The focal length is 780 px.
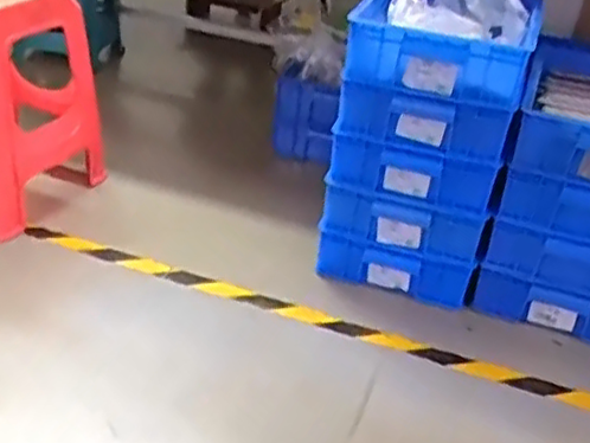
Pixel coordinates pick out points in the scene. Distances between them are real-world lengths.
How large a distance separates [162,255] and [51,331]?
420 millimetres

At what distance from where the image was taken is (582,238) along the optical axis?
4.399 ft

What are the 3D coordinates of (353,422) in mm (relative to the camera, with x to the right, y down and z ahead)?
(92, 315, 1235)

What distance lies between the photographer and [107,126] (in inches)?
98.02

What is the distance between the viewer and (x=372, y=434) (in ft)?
4.060

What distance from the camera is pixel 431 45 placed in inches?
46.52

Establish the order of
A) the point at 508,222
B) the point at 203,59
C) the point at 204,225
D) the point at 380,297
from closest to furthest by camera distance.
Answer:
1. the point at 508,222
2. the point at 380,297
3. the point at 204,225
4. the point at 203,59

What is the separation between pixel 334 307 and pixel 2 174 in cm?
68.5

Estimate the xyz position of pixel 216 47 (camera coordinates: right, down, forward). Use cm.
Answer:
(-24.5, -54.0, 239.9)

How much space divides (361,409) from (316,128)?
2.281ft

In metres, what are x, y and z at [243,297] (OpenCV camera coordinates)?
(-0.094, 0.138, 1.410)

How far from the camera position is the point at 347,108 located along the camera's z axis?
4.319 ft

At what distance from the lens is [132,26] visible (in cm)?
231.4

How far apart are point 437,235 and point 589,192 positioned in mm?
254

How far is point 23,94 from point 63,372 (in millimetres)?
649

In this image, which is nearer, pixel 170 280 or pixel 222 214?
pixel 170 280

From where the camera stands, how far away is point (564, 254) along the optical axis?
1.361m

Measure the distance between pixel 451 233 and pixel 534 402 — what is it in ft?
0.998

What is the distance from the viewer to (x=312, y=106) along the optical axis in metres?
1.731

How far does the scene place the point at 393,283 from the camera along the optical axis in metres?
1.476

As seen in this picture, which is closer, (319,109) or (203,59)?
(319,109)

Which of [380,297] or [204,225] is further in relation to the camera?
[204,225]

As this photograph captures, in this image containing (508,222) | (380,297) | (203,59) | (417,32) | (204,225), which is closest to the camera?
(417,32)
